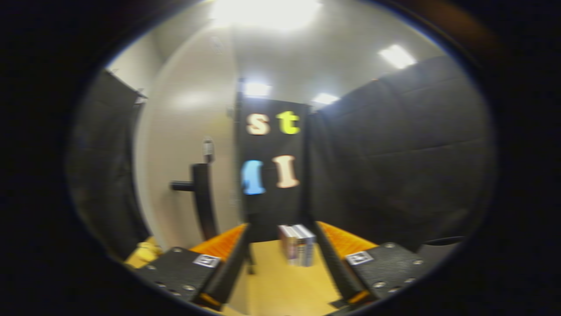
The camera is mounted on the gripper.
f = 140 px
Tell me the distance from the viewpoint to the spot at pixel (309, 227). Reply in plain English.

It's 113.1 centimeters away.

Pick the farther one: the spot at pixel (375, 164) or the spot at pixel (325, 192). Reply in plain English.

I'd go with the spot at pixel (325, 192).

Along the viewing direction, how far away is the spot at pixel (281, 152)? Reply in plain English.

123.0 centimeters, roughly.

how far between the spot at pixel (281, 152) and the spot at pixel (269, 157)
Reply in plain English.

12.0 centimeters or so.

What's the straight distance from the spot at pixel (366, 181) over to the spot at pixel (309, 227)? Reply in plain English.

Close to 67.0 centimeters.

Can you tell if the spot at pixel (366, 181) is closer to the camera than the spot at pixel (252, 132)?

Yes

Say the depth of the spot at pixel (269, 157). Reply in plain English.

That's 119.5 centimeters.

